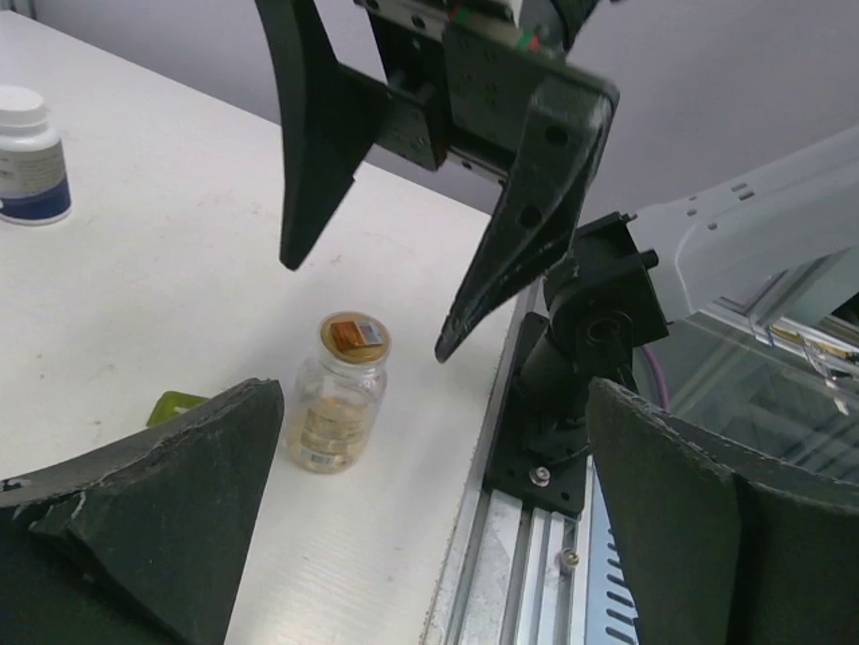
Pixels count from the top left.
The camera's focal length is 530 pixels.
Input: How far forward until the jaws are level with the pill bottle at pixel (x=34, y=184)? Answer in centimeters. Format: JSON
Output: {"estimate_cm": 23.1}
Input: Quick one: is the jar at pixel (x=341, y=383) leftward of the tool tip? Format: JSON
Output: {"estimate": true}
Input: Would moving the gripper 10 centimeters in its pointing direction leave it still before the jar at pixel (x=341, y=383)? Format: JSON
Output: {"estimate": false}
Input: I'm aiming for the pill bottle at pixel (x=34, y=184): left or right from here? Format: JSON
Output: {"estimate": "left"}
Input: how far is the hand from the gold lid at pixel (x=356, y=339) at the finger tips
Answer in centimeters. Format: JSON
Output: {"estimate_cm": 12.9}
